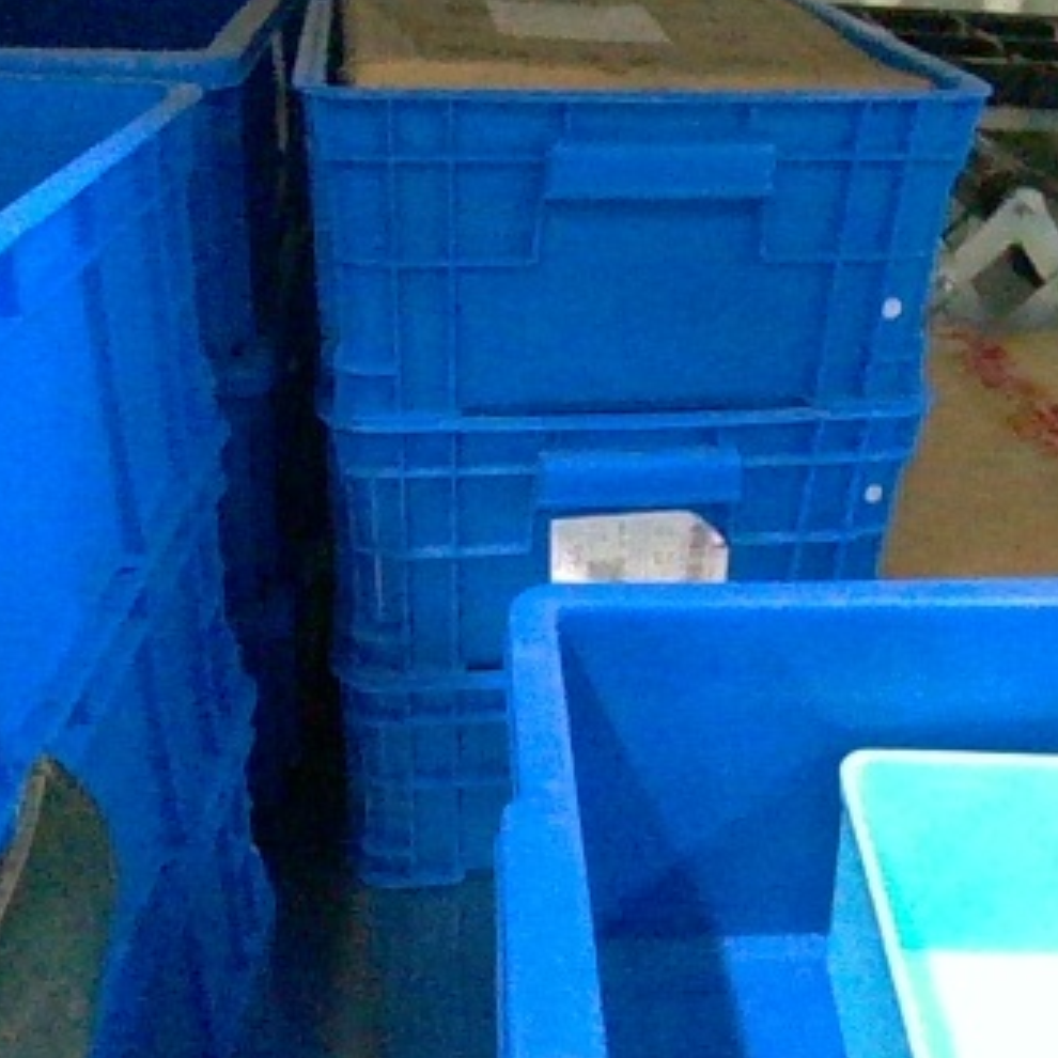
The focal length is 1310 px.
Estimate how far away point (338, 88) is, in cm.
57.7
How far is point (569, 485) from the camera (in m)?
0.653
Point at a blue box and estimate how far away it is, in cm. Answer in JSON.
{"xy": [530, 248], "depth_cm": 59.9}
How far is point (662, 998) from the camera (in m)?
0.517
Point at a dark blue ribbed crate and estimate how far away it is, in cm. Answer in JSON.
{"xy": [450, 504], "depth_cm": 65.8}
